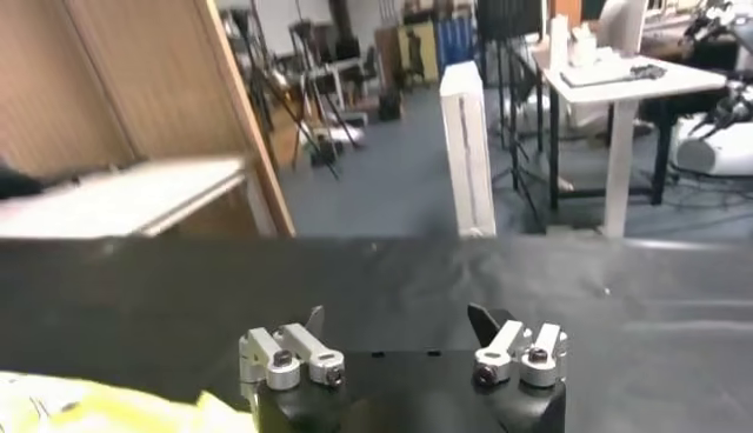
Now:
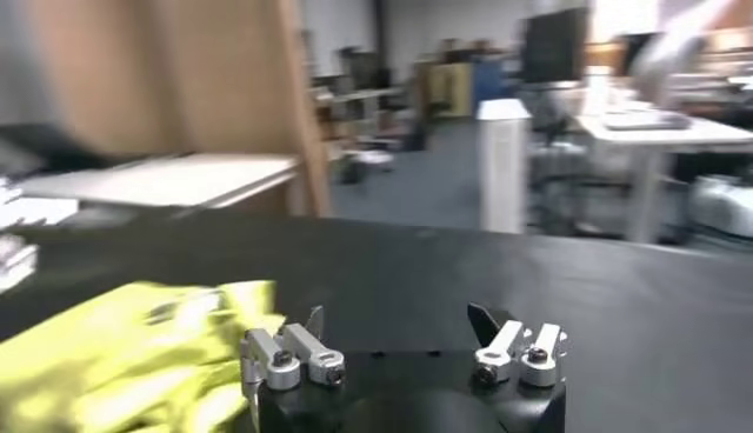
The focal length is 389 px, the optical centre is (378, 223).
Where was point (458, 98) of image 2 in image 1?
[425, 61]
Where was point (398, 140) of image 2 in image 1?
[366, 113]
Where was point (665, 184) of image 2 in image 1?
[639, 129]
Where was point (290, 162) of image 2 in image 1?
[240, 162]
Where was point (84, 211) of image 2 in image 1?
[5, 254]
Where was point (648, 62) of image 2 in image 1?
[613, 2]
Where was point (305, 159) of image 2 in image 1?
[256, 156]
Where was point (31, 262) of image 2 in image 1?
out of view
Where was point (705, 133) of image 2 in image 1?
[674, 82]
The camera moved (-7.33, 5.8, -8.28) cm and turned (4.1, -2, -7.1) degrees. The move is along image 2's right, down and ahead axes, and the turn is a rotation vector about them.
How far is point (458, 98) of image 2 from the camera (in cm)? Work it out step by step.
In image 1: (425, 61)
Lens distortion: small
Corrected for the turn = (425, 61) rotated by (-4.1, 2, 7.1) degrees = (455, 100)
Parallax in x = 455 - 458 = -3 px, too small to triangulate
Estimated depth ~ 682.7 cm
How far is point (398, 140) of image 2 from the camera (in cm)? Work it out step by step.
In image 1: (366, 113)
Lens distortion: small
Corrected for the turn = (366, 113) rotated by (-4.1, 2, 7.1) degrees = (391, 143)
Parallax in x = 391 - 398 = -7 px, too small to triangulate
Estimated depth ~ 531.3 cm
